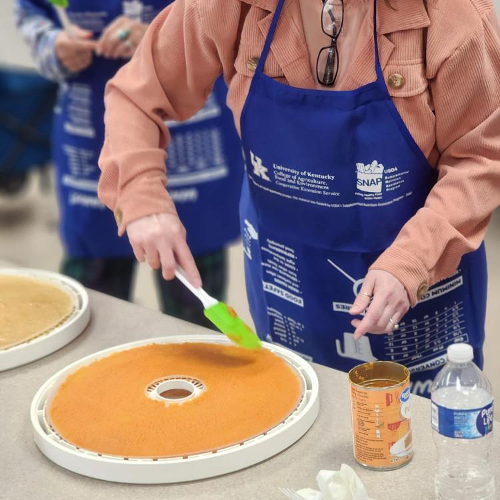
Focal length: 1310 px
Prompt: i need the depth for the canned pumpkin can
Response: The canned pumpkin can lies at roughly 1.5 m from the camera.

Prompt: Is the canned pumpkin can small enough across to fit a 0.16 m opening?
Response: Yes.

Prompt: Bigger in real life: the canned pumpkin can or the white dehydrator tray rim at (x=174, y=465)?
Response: Taking the canned pumpkin can and the white dehydrator tray rim at (x=174, y=465) at their real sizes, the bigger is the white dehydrator tray rim.

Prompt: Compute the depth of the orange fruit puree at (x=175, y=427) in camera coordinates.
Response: The distance from the camera to the orange fruit puree at (x=175, y=427) is 1.6 m.

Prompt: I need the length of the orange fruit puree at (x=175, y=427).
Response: The object referred to as the orange fruit puree at (x=175, y=427) is roughly 0.3 m long.

